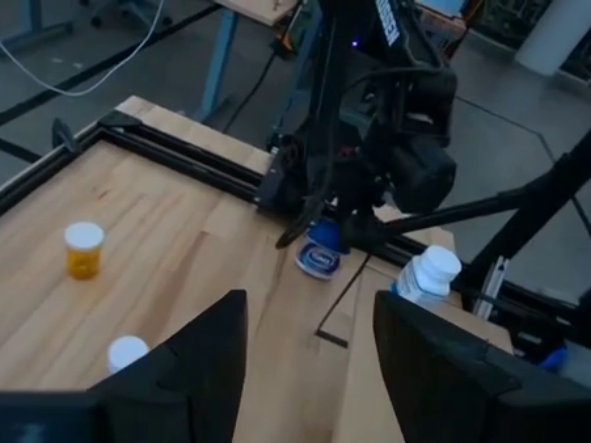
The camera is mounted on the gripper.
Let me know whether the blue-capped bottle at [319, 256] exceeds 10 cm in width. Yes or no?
no
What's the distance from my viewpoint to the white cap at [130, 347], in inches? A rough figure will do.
around 17 in
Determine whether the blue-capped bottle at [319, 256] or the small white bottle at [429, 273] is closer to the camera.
the small white bottle
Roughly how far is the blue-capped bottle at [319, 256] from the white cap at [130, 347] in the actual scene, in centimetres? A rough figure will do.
around 33 cm
